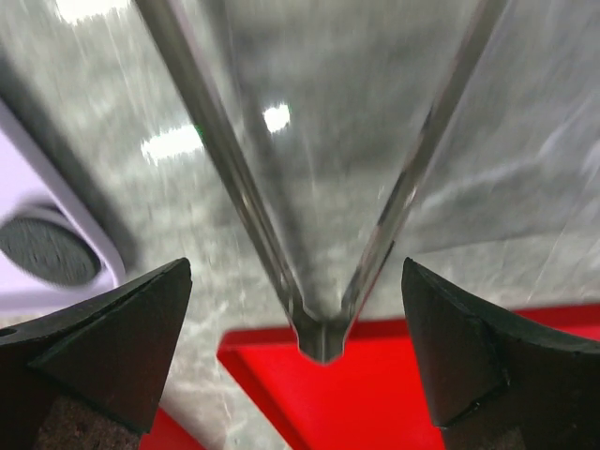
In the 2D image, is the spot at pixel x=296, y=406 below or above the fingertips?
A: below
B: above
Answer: A: below
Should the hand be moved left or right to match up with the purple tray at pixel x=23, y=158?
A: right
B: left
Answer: B: left
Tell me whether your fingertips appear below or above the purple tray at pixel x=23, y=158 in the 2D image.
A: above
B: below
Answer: B: below
